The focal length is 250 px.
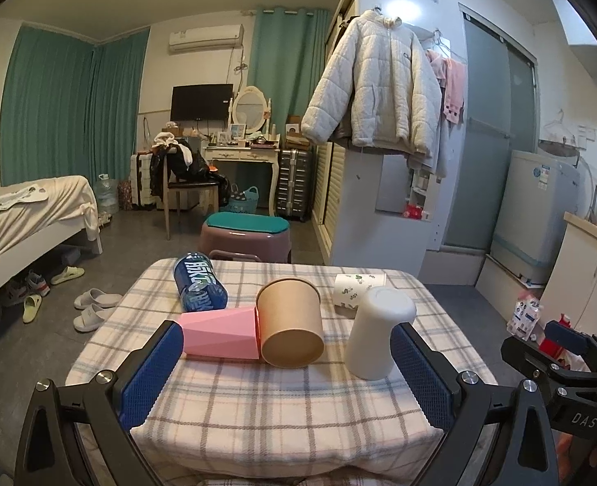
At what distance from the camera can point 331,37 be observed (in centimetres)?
194.6

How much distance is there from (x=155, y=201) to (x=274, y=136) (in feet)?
4.897

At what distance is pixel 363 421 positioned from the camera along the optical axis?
21.6 cm

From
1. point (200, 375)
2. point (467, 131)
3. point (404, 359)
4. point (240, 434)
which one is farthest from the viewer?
point (467, 131)

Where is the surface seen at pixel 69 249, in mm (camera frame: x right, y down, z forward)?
(-1680, 29, 1294)

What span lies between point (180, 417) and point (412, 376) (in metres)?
0.235

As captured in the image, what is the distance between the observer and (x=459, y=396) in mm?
57

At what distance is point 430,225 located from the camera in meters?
1.414

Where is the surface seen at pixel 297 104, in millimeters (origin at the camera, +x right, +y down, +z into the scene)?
(2, -1538, 2523)

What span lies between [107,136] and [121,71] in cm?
95.1

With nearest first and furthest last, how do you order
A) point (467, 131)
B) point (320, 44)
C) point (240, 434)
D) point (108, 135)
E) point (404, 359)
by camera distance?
point (404, 359) < point (240, 434) < point (467, 131) < point (320, 44) < point (108, 135)

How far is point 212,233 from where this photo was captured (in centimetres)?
85.5

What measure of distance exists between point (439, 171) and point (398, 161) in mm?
314

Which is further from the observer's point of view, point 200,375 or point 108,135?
point 108,135

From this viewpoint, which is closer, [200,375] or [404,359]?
[404,359]

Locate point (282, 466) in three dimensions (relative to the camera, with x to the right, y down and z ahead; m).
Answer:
(-0.013, 0.215, 0.173)

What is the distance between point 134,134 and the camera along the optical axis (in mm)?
2555

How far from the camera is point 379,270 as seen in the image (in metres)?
0.560

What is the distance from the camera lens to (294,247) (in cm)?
196.1

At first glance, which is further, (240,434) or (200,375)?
(200,375)

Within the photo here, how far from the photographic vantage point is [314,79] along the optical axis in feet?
7.736

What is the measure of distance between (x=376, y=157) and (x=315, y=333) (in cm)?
119.2

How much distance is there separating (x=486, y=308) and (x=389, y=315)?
1669 millimetres
